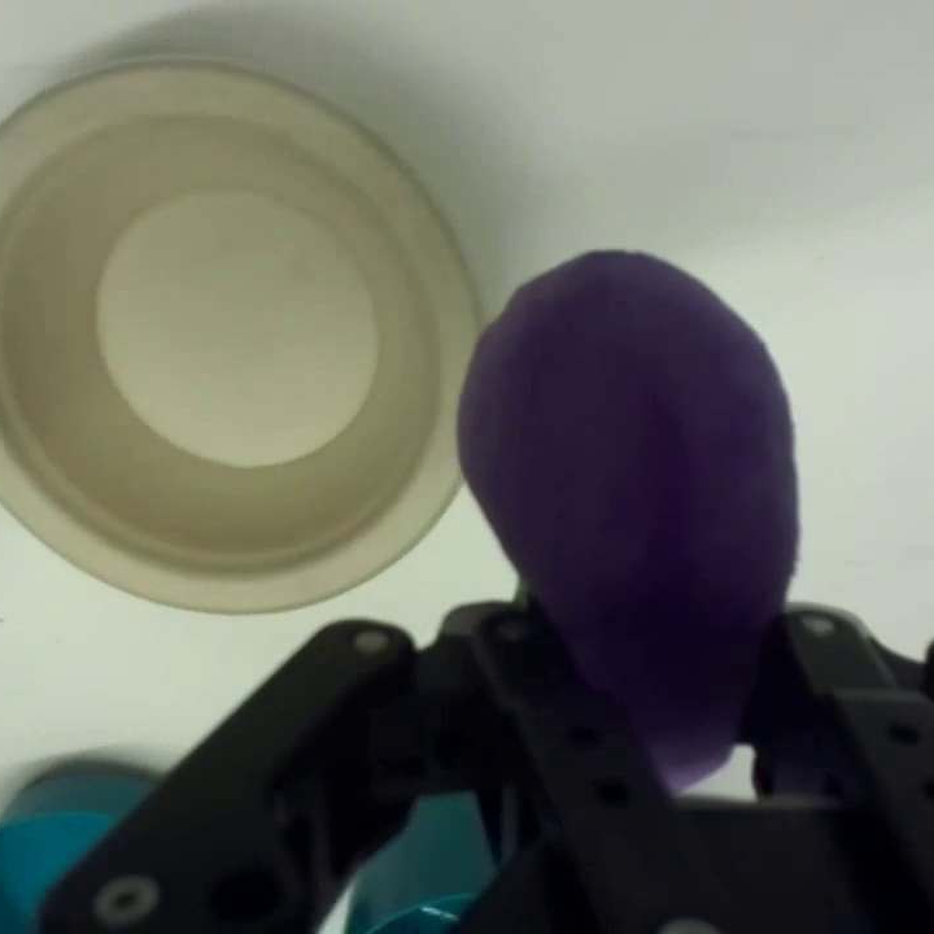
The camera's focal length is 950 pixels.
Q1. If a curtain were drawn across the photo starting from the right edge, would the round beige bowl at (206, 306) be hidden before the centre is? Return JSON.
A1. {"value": "no"}

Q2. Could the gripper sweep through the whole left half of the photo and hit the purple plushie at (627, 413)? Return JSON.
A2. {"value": "no"}

